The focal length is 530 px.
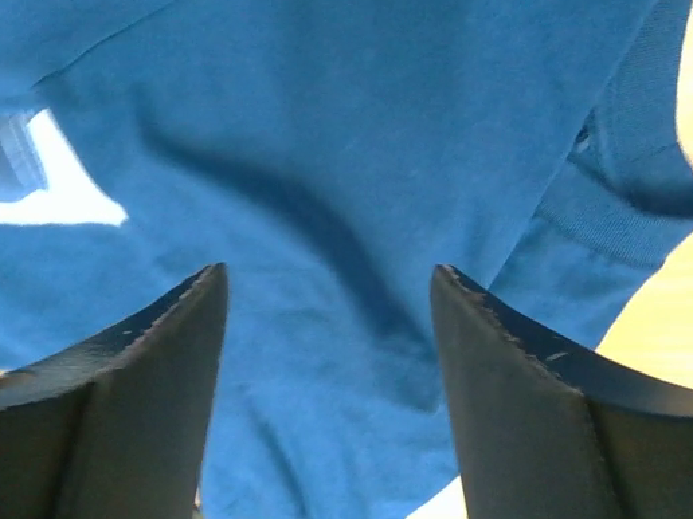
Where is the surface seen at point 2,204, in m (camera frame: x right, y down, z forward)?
(-0.172, -0.028, 0.253)

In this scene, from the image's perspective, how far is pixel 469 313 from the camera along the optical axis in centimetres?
11.2

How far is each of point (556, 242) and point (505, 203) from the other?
0.026 m

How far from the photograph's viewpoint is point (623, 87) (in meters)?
0.186

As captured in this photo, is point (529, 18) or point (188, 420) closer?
point (188, 420)

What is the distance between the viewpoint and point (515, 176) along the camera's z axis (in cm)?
20.5

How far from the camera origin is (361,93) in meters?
0.201

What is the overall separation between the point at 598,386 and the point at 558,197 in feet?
0.486

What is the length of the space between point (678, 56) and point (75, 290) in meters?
0.284

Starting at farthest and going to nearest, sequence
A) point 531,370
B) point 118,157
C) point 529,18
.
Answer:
point 118,157 → point 529,18 → point 531,370

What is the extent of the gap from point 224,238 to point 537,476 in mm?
183

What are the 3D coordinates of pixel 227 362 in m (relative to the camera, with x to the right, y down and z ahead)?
(-0.062, 0.053, 0.269)

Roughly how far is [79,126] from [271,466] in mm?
206

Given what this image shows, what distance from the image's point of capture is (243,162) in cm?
22.0

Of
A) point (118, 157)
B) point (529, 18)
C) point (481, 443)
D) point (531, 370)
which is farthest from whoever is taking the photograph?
point (118, 157)

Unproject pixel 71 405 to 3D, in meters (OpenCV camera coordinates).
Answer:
(-0.035, 0.019, 0.065)

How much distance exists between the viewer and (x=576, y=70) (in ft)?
0.610

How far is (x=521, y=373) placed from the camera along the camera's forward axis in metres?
0.085

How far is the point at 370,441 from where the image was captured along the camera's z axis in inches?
11.03

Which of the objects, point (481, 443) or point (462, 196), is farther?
point (462, 196)

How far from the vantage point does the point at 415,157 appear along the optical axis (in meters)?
0.209

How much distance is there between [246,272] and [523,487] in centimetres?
18.1
